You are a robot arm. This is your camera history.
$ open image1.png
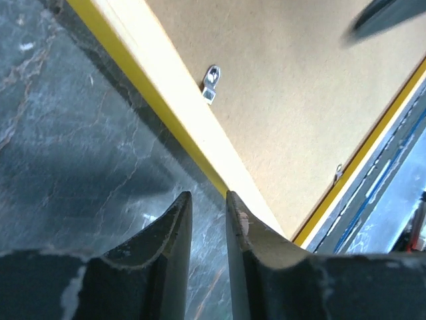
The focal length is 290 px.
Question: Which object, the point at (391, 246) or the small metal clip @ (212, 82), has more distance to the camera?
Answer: the point at (391, 246)

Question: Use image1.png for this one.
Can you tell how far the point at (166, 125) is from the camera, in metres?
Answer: ~0.131 metres

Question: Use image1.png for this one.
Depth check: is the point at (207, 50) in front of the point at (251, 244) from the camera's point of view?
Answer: no

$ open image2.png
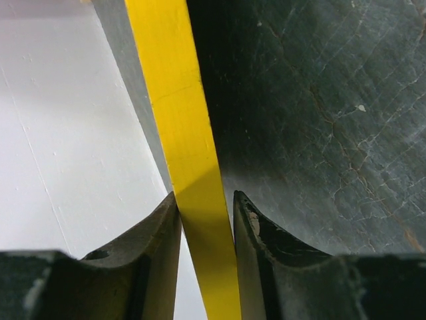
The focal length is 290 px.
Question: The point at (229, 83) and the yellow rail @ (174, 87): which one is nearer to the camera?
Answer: the yellow rail @ (174, 87)

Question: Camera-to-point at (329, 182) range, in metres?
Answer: ~0.219 metres

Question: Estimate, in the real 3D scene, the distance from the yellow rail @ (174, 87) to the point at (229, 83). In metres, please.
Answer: ~0.194 metres

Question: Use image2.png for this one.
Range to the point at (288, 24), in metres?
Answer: ~0.202 metres

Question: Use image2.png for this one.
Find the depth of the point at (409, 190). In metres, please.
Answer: ~0.167 metres

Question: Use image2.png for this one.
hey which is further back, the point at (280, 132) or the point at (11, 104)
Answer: the point at (11, 104)

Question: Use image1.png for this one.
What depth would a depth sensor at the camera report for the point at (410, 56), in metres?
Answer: ~0.300 metres

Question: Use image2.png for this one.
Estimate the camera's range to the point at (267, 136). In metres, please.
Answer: ~0.268 metres

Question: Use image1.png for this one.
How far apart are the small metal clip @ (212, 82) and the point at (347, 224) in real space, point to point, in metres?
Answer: ~0.354 metres

